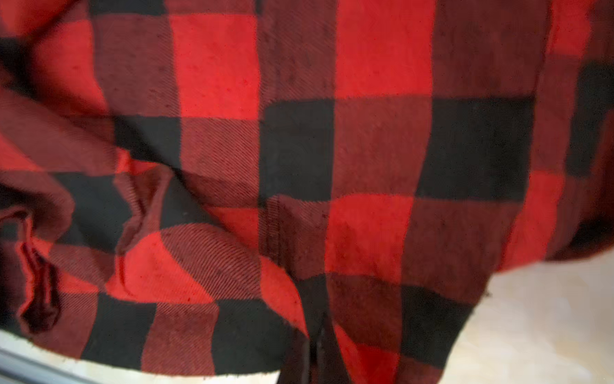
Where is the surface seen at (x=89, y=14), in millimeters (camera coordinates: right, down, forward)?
(-101, -77, 111)

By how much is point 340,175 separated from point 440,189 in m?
0.046

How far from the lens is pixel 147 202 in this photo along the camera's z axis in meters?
0.113

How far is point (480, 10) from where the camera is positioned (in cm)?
9.4

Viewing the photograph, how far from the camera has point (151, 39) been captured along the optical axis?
0.356ft

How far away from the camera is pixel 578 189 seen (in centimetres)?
10.0

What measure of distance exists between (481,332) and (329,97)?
13.5 centimetres

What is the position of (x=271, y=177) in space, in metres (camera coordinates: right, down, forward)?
(-0.017, -0.006, 0.113)

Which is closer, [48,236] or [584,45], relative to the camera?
[584,45]

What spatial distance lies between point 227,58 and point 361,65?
0.196 ft

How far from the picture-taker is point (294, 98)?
0.106m

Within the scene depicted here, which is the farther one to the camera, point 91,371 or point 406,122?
point 91,371

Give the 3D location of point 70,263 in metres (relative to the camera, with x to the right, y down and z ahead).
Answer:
(-0.120, 0.034, 0.120)

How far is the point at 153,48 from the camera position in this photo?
0.109m

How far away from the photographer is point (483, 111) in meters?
0.099

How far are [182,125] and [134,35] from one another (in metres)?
0.043

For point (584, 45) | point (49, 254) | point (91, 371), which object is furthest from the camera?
point (91, 371)

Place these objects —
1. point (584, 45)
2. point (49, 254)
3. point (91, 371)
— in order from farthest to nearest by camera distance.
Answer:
point (91, 371)
point (49, 254)
point (584, 45)

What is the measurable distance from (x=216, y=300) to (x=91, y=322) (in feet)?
0.273

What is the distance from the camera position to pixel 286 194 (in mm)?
113

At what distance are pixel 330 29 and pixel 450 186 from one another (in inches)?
3.32

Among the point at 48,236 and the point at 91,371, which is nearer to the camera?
the point at 48,236

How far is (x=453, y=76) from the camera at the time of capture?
0.323 feet
